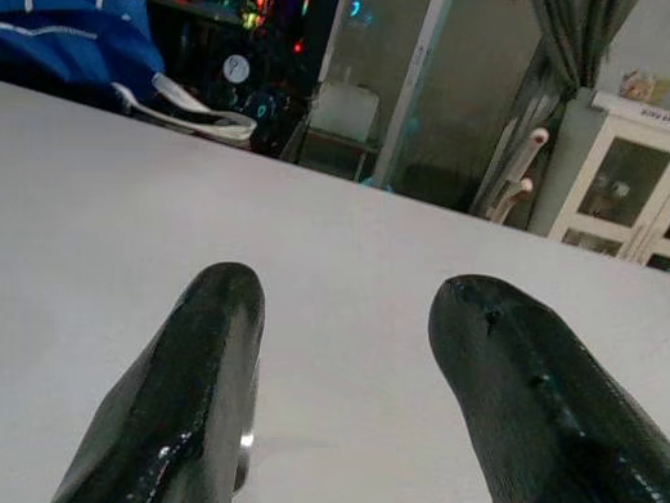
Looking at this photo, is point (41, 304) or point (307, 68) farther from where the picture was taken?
point (307, 68)

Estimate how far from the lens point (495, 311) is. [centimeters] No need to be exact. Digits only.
8

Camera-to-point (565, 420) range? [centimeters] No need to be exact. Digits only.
6

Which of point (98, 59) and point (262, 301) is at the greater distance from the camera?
point (98, 59)

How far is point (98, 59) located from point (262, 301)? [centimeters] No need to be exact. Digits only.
71

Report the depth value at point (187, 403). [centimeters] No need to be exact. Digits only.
6

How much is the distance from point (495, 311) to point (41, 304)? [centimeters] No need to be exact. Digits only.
23

